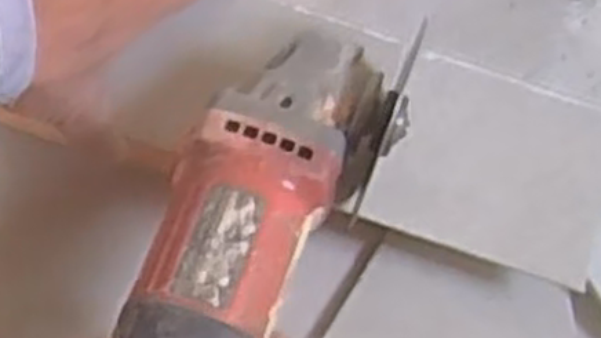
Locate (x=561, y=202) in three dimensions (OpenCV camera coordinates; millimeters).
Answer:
(131, 17, 534)

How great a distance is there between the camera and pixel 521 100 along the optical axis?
1.794 feet

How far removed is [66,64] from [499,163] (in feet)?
0.710

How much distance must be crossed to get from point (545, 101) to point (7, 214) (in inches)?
11.38

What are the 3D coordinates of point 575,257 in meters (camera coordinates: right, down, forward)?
(0.136, 0.044, 0.527)

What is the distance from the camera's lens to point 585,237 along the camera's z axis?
1.739 ft

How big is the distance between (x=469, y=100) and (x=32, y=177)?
0.776 ft

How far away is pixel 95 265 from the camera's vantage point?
574 mm

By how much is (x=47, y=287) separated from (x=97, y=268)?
2.8 cm

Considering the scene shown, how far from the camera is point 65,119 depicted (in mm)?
514

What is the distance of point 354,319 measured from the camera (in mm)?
563

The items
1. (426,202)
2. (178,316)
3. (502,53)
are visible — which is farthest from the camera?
(502,53)

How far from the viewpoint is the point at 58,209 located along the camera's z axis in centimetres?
57.9

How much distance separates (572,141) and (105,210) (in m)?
0.249

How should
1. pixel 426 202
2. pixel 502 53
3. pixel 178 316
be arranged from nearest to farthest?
1. pixel 178 316
2. pixel 426 202
3. pixel 502 53

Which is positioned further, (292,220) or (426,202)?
(426,202)

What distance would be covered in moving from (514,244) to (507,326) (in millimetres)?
57

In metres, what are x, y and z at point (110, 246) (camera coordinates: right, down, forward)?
(-0.102, 0.041, 0.576)

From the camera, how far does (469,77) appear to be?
1.786ft

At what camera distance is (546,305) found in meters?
0.566

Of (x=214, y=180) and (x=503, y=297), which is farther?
(x=503, y=297)

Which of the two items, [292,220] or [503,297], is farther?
[503,297]

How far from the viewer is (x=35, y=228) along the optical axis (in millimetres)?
576
